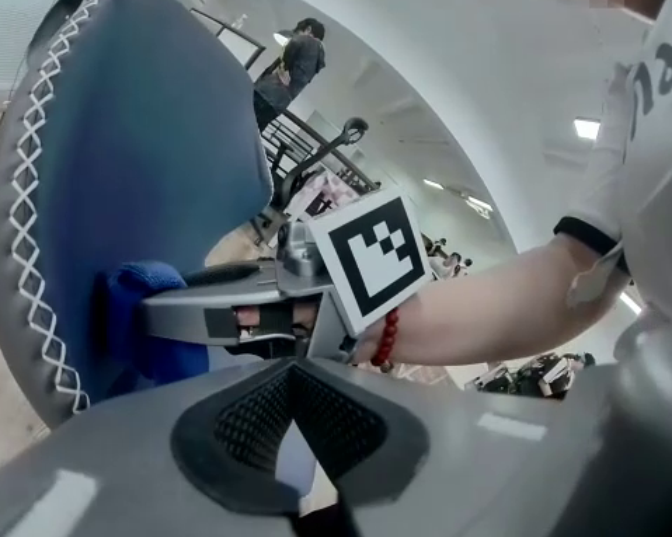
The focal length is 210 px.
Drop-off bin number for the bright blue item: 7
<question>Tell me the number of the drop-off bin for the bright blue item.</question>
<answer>The bright blue item should go in bin number 7.</answer>
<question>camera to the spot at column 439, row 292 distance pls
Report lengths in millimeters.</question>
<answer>162 millimeters</answer>
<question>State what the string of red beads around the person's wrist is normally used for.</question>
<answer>Wearing as jewellery</answer>
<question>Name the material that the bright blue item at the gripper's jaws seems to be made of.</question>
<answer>Soft fabric</answer>
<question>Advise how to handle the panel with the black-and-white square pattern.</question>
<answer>Hold it by its edges so the pattern stays clean and uncovered.</answer>
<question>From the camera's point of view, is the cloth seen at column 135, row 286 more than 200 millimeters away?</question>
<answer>Nope</answer>
